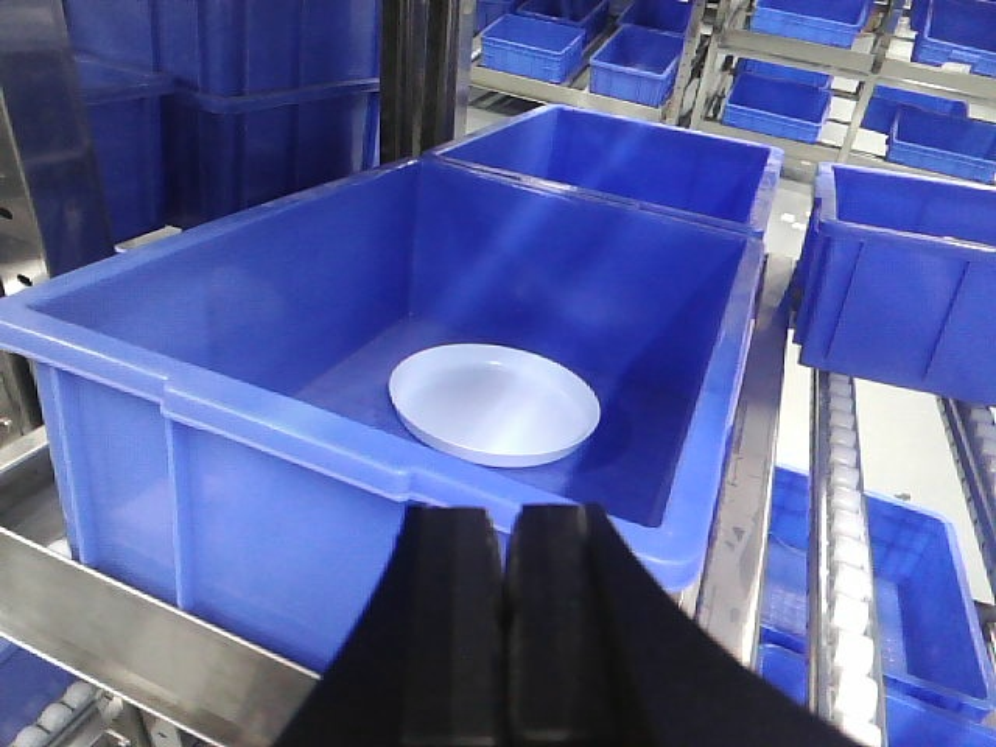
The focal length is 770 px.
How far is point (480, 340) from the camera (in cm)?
79.4
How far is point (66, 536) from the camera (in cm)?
45.2
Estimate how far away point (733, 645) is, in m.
0.41
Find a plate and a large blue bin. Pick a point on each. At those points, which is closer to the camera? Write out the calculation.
Plate: at (494, 402), depth ~ 66.2 cm
Large blue bin: at (298, 469), depth ~ 34.9 cm
Depths: 34.9 < 66.2
Closer to the camera: large blue bin
